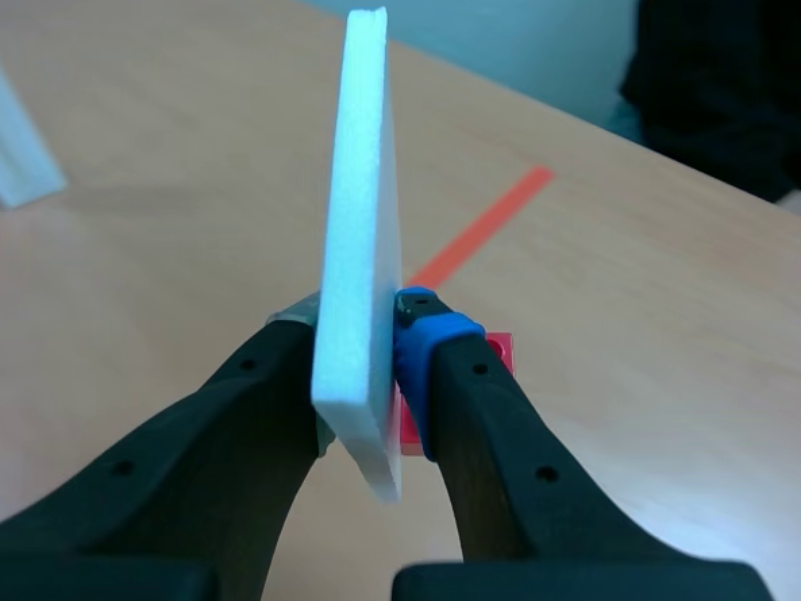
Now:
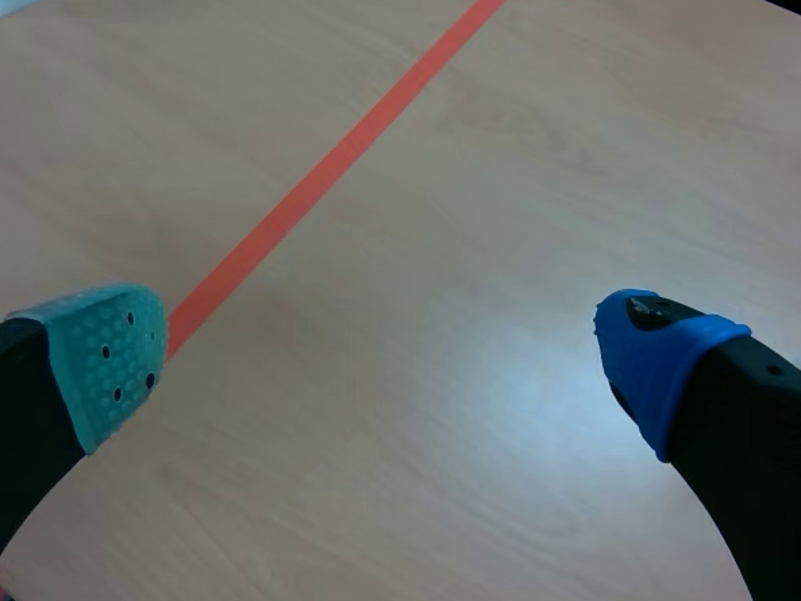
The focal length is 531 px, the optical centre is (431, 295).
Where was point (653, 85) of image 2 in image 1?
[678, 318]
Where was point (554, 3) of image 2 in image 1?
[571, 217]
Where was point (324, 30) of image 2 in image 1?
[321, 237]
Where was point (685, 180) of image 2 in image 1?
[716, 446]
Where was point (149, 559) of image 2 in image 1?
out of view
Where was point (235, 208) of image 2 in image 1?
hidden
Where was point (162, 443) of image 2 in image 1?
out of view
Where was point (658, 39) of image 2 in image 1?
[686, 263]
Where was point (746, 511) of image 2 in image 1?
on the gripper
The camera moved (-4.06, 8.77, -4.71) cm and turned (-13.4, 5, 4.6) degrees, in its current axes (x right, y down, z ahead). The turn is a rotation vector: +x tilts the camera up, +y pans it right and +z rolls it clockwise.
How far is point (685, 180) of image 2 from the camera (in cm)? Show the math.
Same point in image 1: (716, 446)
Lens distortion: small
With the camera's turn undone = (716, 446) rotated by (13.4, -5, -4.6) degrees = (656, 295)
Parallax in y = 295 - 180 = 115 px
Pixels from centre = 295 - 295 = 0 px
Depth = (focal length * move down - pixels from centre * move ahead) / parallax = (531 * 8.77 - 0 * (-4.71)) / 115 = (4656.87 - 0) / 115 = 4656.87 / 115 = 40.5 cm
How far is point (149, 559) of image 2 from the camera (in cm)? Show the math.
Same point in image 1: out of view, so can't triangulate
Depth by eye: about 26.0 cm
